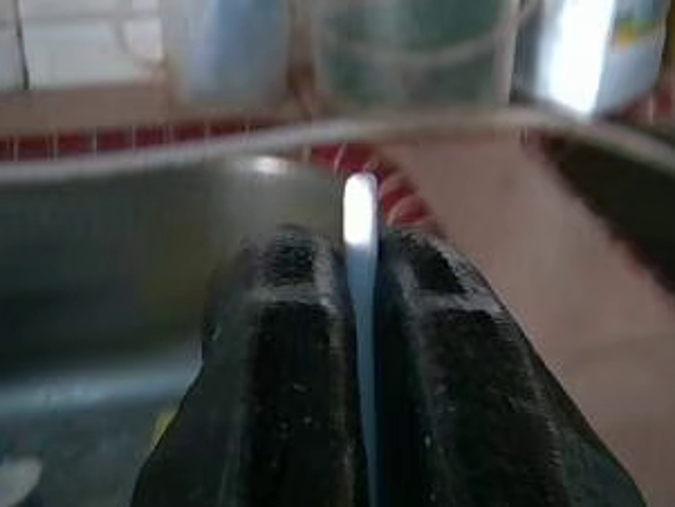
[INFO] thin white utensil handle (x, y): x=359, y=247
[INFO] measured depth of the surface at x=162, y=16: 17.8in
